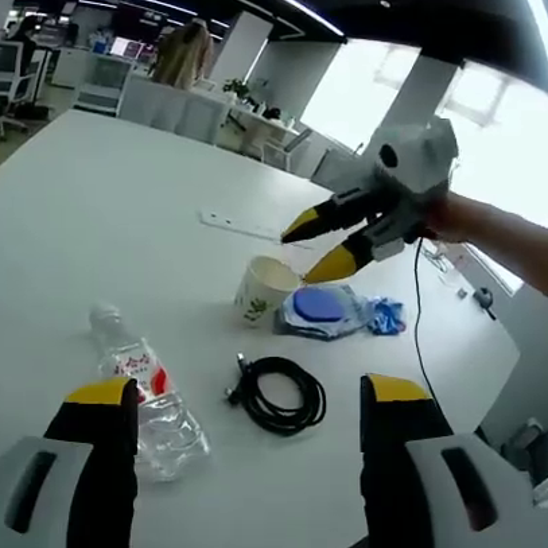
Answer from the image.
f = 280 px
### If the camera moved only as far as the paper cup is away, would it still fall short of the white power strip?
yes

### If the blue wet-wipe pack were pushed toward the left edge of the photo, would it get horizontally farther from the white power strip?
no

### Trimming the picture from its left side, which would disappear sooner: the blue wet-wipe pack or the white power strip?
the white power strip

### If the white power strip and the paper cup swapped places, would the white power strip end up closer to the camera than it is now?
yes

